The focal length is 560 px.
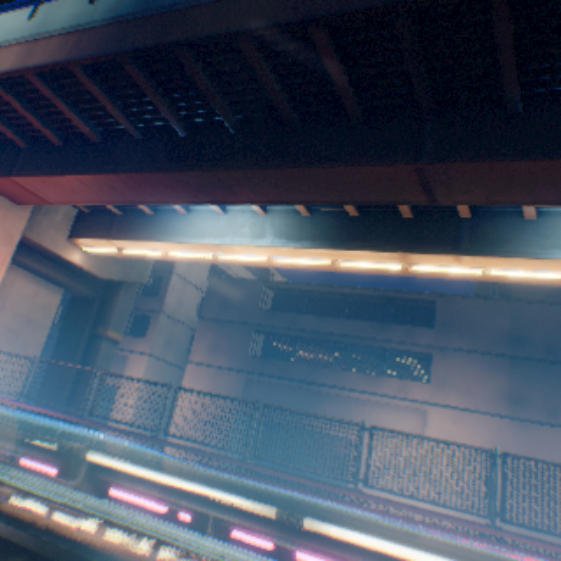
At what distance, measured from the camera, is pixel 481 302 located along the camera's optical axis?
32.6 metres

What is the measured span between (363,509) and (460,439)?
21.0 meters

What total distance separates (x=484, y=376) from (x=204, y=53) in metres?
24.4

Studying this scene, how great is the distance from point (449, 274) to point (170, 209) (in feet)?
35.8

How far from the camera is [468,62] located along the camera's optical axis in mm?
11481

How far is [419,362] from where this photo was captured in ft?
111

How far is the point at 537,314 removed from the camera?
31.2 meters

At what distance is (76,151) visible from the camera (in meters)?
17.7

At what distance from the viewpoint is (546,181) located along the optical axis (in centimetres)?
1227

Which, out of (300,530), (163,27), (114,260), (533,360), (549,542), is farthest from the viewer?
(533,360)

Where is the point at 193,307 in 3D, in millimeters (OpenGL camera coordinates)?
(-6853, -1778, -44317)

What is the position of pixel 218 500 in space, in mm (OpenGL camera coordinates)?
(-576, -1885, -5389)

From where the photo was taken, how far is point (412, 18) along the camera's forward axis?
10.7m

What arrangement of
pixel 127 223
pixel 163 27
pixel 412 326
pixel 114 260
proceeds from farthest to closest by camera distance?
pixel 412 326 → pixel 114 260 → pixel 127 223 → pixel 163 27

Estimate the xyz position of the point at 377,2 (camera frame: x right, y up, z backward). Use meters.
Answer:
(1.88, 5.36, -10.15)

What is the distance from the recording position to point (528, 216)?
16.6 metres

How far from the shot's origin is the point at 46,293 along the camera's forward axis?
1059 inches

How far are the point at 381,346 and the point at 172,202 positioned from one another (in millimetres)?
19730

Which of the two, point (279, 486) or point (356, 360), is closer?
point (279, 486)

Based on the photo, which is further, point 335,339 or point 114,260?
point 335,339

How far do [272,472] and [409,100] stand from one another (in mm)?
8689

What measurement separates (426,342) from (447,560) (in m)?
29.6

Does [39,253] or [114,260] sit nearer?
[39,253]
